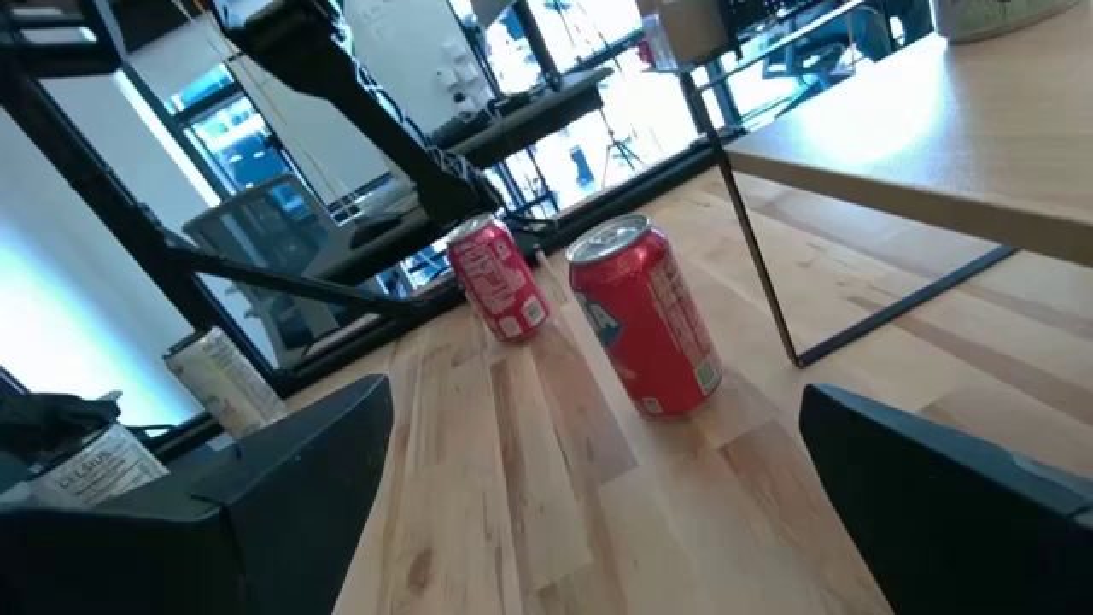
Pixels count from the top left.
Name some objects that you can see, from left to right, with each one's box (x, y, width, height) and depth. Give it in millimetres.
1. white can: [29, 424, 140, 85], 365 mm
2. white can: [164, 328, 125, 111], 543 mm
3. red soda can: [565, 214, 156, 203], 312 mm
4. mesh office chair: [762, 39, 85, 74], 3271 mm

